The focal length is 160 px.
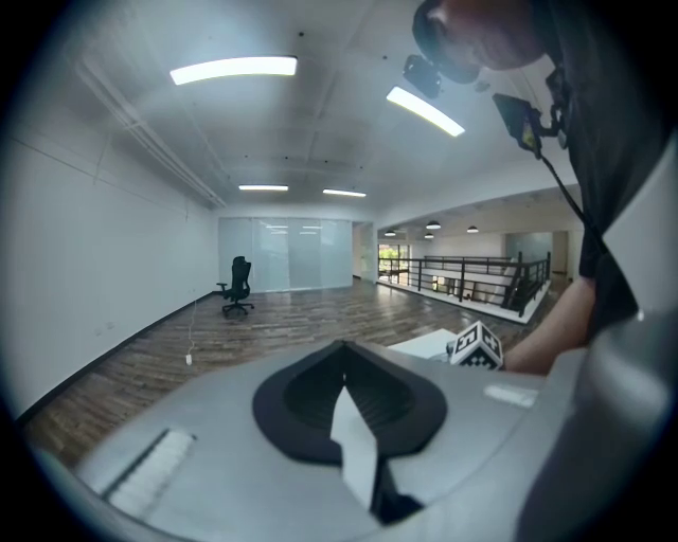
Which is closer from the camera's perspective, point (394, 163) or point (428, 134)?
point (428, 134)

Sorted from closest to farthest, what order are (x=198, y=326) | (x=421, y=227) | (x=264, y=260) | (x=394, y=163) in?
(x=198, y=326) < (x=394, y=163) < (x=264, y=260) < (x=421, y=227)

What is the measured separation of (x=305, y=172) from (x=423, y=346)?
177.55 inches

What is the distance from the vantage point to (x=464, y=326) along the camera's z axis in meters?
1.947

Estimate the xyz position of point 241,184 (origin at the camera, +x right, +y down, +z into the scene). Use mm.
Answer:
(-2213, -1872, 3061)

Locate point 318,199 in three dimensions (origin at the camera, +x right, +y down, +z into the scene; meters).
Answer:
(-0.629, -2.067, 4.637)

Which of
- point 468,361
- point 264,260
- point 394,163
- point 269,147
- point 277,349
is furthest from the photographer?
point 264,260

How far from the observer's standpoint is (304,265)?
4622 mm

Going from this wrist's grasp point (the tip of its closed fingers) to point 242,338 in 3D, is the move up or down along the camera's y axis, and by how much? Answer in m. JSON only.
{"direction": "down", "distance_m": 0.893}

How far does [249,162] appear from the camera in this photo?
3.223m

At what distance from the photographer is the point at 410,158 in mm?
3200

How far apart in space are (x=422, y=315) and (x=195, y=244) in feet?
16.252

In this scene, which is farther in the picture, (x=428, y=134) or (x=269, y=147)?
(x=269, y=147)

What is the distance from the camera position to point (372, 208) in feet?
17.165

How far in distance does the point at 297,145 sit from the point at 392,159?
7.408ft

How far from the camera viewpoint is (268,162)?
337.7 centimetres

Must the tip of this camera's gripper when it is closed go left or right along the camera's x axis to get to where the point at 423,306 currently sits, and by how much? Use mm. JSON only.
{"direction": "right", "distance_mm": 1694}

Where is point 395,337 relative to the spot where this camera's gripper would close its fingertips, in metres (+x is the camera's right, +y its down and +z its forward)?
(0.721, 0.849, 1.799)

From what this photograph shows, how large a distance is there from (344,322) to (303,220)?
3.292 m

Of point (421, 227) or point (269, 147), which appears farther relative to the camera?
point (421, 227)

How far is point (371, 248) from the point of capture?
209.80 inches

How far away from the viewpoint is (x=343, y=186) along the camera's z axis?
186.17 inches

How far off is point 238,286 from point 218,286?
2.105 m

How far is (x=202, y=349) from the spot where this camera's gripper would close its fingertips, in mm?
2301

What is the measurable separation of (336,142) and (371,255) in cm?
353.9

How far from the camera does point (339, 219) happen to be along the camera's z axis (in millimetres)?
4914

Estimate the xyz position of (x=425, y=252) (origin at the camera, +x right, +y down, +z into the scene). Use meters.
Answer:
(2.927, -0.507, 5.050)
